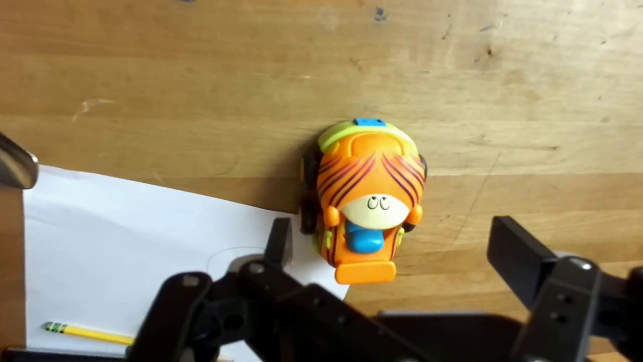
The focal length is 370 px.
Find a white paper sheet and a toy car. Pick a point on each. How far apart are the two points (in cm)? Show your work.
White paper sheet: pixel (119, 233), depth: about 30.3 cm
Toy car: pixel (362, 167), depth: about 24.3 cm
Difference in the image plane: about 20.0 cm
Depth difference = 30.3 - 24.3 = 6.0 cm
Distance = sqrt(difference in the image plane^2 + depth difference^2) = sqrt(20.0^2 + 6.0^2) = 20.9 cm
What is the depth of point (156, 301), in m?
0.100
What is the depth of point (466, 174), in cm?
32.5
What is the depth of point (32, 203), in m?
0.282
